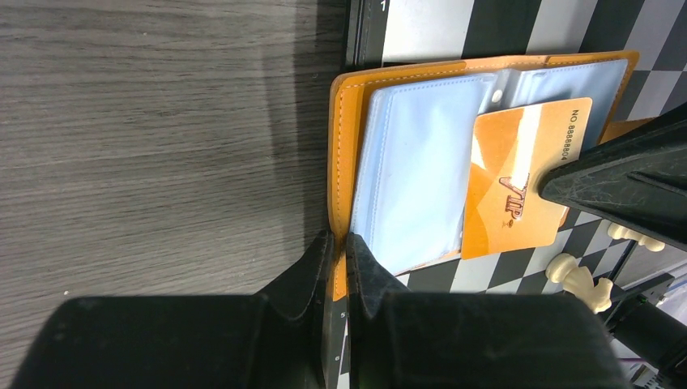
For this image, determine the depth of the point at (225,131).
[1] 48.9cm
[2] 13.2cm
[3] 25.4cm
2
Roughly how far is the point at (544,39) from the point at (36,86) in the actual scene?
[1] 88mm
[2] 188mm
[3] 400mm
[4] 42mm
2
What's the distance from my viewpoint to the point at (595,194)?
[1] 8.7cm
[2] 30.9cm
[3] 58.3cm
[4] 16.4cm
4
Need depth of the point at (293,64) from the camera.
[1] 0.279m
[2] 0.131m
2
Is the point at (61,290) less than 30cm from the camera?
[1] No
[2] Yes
2
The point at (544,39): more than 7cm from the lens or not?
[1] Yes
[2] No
1
